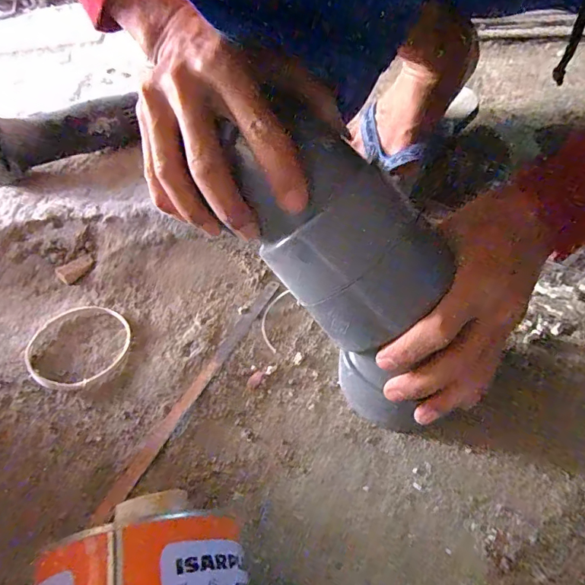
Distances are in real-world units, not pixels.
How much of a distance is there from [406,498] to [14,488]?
269mm

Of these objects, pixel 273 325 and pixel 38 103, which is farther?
pixel 38 103

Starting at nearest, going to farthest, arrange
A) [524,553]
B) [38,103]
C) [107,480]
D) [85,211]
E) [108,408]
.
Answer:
1. [524,553]
2. [107,480]
3. [108,408]
4. [85,211]
5. [38,103]

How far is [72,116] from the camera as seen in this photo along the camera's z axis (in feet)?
1.68

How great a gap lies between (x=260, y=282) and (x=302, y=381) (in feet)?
0.38

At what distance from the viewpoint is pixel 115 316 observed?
0.42m

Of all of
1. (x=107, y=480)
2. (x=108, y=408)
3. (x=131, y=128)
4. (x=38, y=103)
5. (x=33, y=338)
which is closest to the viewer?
(x=107, y=480)

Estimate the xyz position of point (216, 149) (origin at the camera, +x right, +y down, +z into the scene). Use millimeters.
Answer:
(-41, -77, 238)

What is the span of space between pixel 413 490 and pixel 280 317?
180 millimetres

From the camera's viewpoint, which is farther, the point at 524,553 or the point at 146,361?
the point at 146,361

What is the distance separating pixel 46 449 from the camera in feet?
1.06

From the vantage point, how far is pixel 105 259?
0.46 meters

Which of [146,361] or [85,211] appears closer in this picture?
[146,361]

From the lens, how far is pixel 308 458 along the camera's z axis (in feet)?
1.02

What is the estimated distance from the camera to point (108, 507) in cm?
28.8

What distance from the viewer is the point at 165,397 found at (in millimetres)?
348

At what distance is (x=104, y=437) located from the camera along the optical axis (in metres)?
0.33

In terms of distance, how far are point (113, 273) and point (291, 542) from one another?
1.025 feet

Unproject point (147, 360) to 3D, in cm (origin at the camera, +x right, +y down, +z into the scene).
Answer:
(-12.5, 5.9, 37.5)

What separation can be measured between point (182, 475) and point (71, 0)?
51.45 inches

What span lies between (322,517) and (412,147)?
13.58 inches

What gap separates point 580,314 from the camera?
1.299ft

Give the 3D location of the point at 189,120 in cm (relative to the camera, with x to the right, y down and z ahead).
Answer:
(-5.5, -9.1, 23.3)
